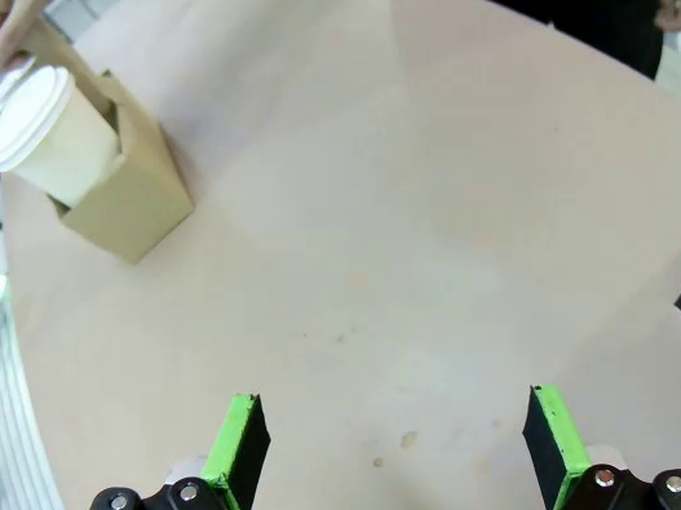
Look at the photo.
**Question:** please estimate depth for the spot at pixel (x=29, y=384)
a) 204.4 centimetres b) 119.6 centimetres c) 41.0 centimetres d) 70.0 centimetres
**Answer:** c)

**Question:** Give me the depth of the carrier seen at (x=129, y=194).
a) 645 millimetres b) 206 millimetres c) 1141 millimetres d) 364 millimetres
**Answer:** d)

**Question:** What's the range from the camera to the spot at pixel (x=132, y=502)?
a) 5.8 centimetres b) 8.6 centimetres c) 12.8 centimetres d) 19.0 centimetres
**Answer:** b)

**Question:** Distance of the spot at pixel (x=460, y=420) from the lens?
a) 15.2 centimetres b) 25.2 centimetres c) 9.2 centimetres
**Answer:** b)

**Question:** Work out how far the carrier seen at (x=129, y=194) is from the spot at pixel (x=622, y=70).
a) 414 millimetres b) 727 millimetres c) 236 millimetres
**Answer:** a)

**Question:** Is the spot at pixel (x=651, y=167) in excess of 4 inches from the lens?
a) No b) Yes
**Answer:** b)

